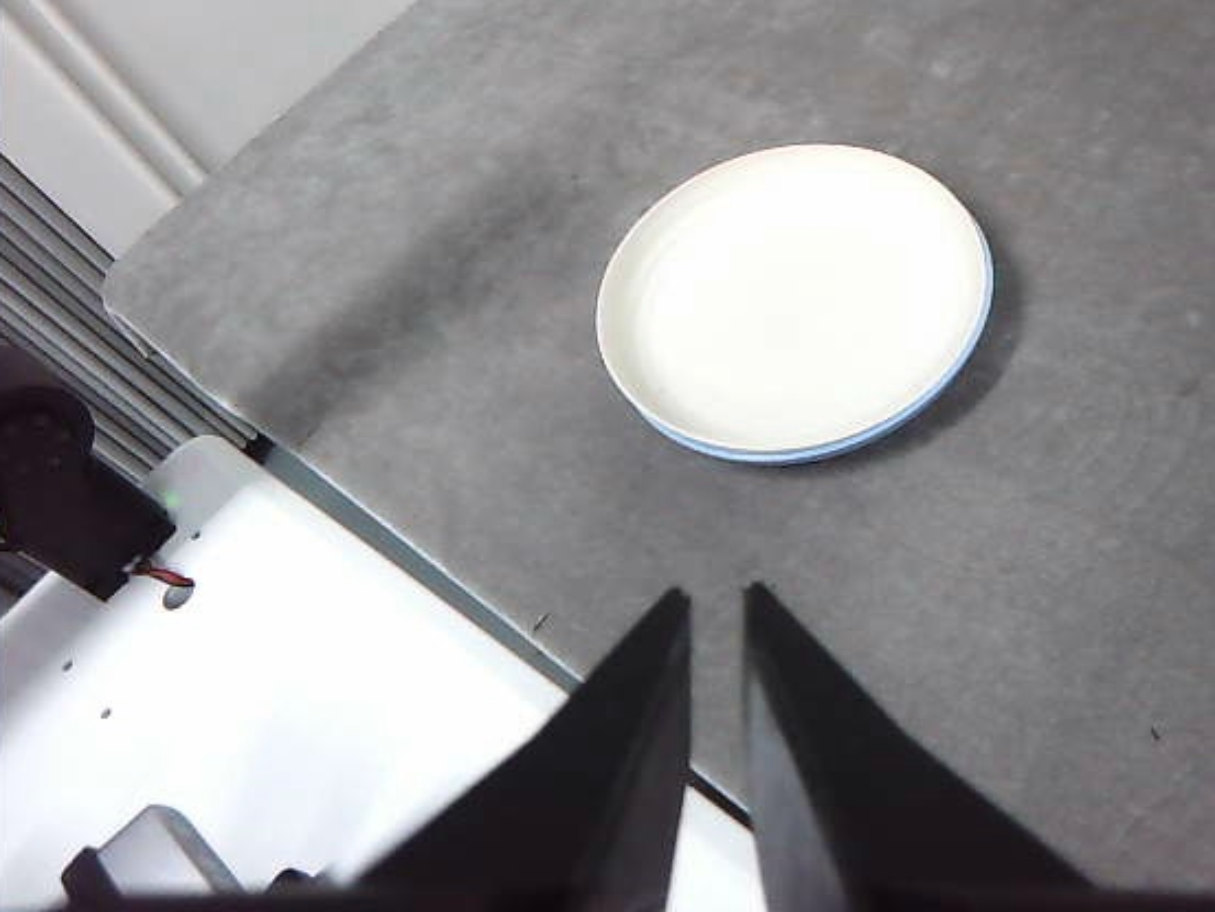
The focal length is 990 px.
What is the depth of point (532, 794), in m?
0.077
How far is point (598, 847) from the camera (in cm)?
7.1
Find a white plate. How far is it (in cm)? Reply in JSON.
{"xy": [792, 297], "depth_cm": 52.9}
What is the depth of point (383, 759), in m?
0.450
